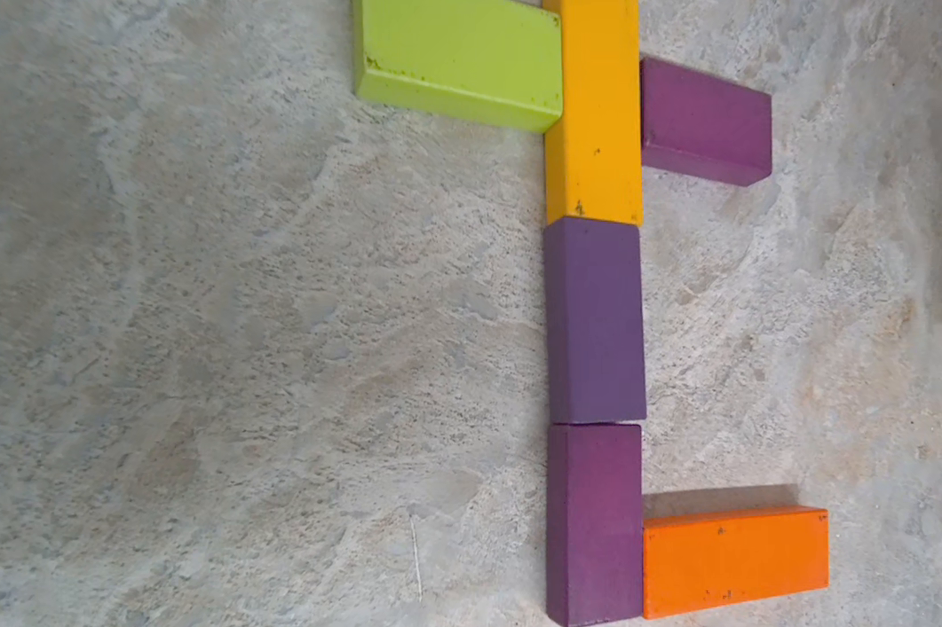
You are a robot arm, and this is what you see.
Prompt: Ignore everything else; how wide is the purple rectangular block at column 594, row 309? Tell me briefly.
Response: Probably around 0.031 m.

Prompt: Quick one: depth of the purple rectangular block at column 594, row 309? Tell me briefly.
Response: 0.186 m from the camera.

